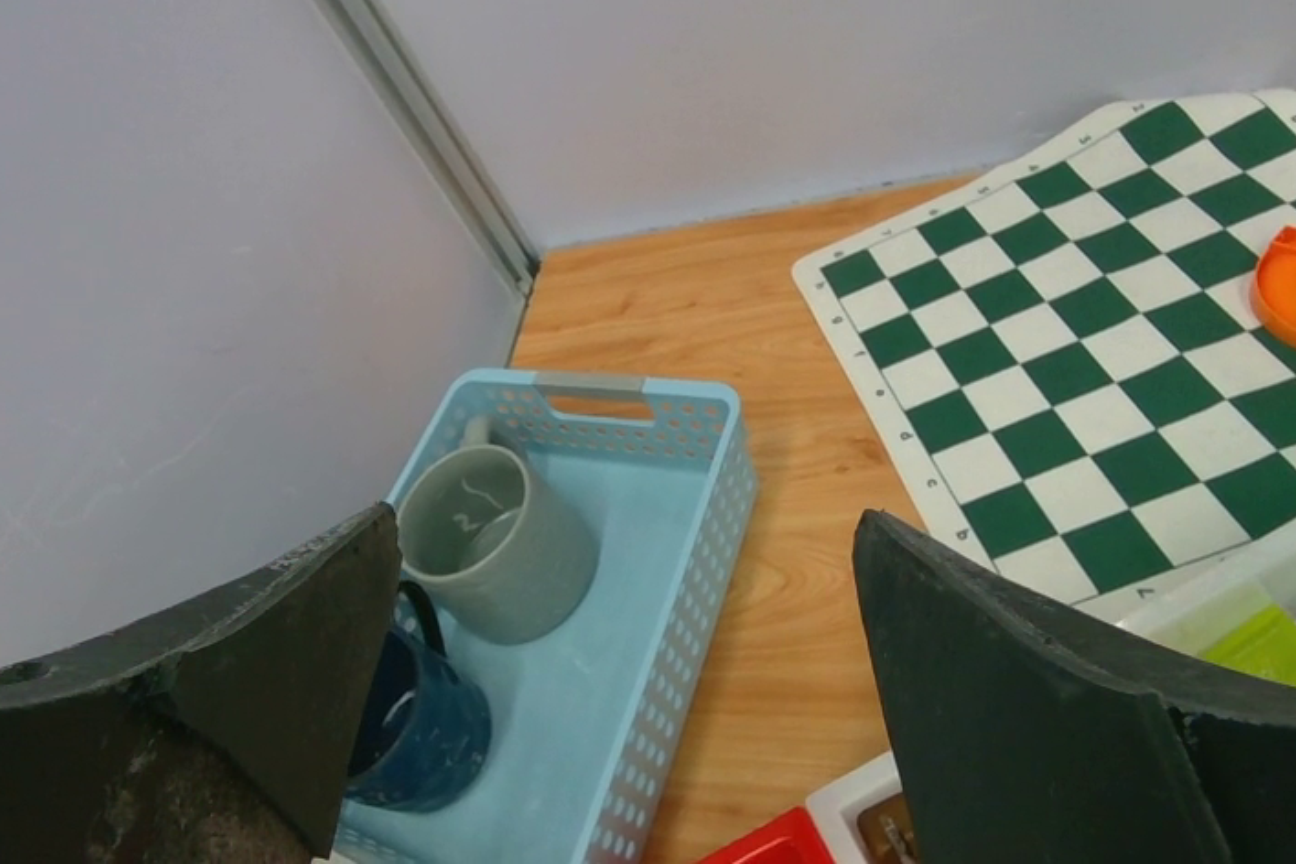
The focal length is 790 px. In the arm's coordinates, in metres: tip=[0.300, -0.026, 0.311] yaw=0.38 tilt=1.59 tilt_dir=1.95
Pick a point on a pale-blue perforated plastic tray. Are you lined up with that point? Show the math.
Pale-blue perforated plastic tray: at (705, 518)
Going straight down, the gripper lands at: (833, 814)
Offset right in the picture ≈ -0.042 m
Offset up in the picture ≈ 0.145 m
Picture right, in the arm's axes = (cos(yaw), sin(yaw)) = (cos(0.38), sin(0.38)) = (0.929, 0.371)
Picture up, in the arm's axes = (-sin(yaw), cos(yaw)) = (-0.371, 0.929)
Move = offset right · picture right + offset up · picture up = -0.042 · (0.929, 0.371) + 0.145 · (-0.371, 0.929) = (-0.093, 0.119) m
Goal = tip + move = (0.300, -0.026) + (-0.093, 0.119) = (0.207, 0.093) m
Length of the move = √((-0.093)² + 0.119²) = 0.151 m
Lined up (within 0.02 m)? 0.151 ≥ 0.02, so no
